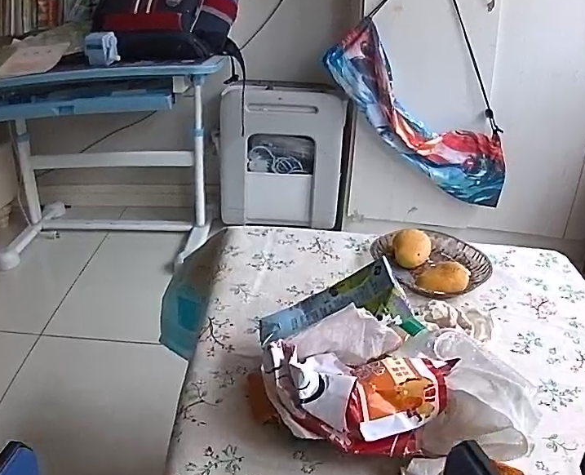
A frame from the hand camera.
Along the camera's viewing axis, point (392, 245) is 0.626 metres out.
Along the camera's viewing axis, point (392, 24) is 1.299 metres out.
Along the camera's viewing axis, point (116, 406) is 0.928 metres out.
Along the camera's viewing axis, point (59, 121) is 1.568 metres out.
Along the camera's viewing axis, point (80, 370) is 1.009 metres out.
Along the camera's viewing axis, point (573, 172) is 1.488 metres out.
